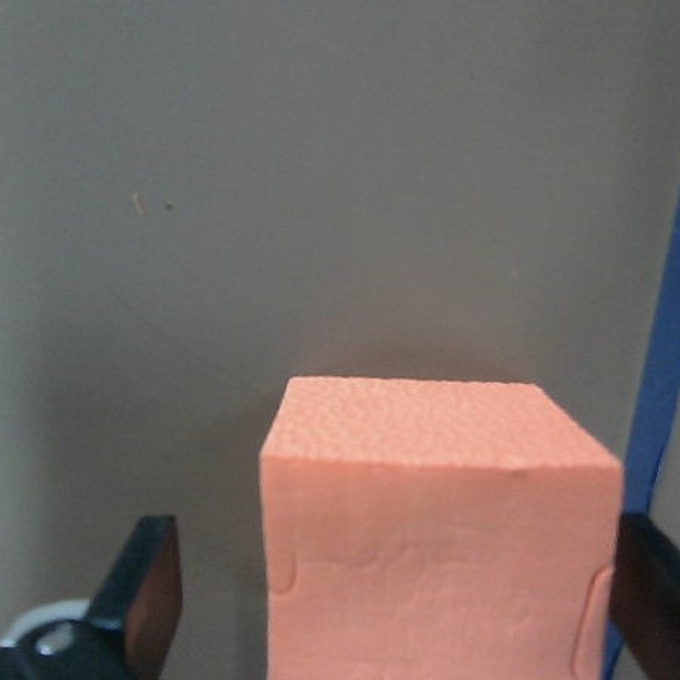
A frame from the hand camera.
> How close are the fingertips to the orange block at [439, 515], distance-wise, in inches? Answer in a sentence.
Distance from the claw tips to the orange block at [439, 515] is estimated at 1.8 in.
